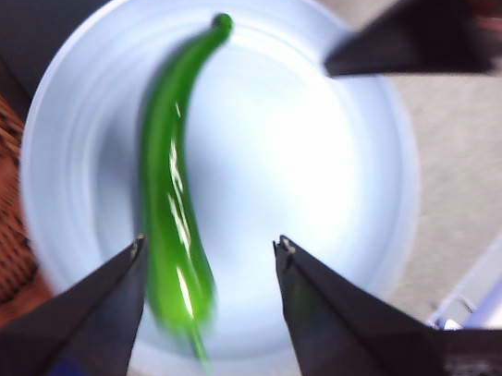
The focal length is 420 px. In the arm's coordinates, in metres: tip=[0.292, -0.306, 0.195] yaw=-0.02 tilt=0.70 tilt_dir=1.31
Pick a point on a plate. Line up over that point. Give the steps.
Plate: at (326, 175)
Where the gripper would land: (177, 283)
Offset right in the picture ≈ 0.108 m
Offset up in the picture ≈ 0.074 m
Picture right, in the arm's axes = (cos(yaw), sin(yaw)) = (cos(-0.02), sin(-0.02)) = (1.000, -0.020)
Picture up, in the arm's axes = (-sin(yaw), cos(yaw)) = (0.020, 1.000)
Move = offset right × picture right + offset up × picture up = 0.108 × (1.000, -0.020) + 0.074 × (0.020, 1.000) = (0.109, 0.072) m
Target = tip + move = (0.292, -0.306) + (0.109, 0.072) = (0.401, -0.234) m
Distance to move = √(0.109² + 0.072²) = 0.131 m
Lined up already (within 0.02 m)? 0.131 ≥ 0.02, so no
